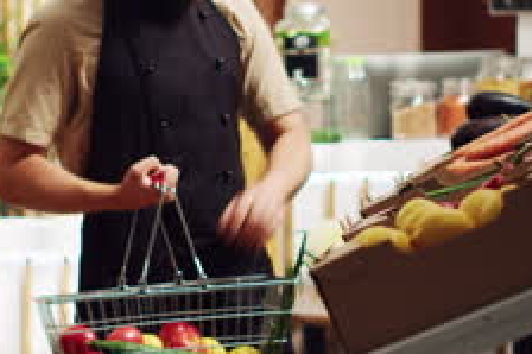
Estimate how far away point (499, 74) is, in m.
6.938
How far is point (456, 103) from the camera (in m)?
6.844
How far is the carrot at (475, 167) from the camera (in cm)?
248.8
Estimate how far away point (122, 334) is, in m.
2.506
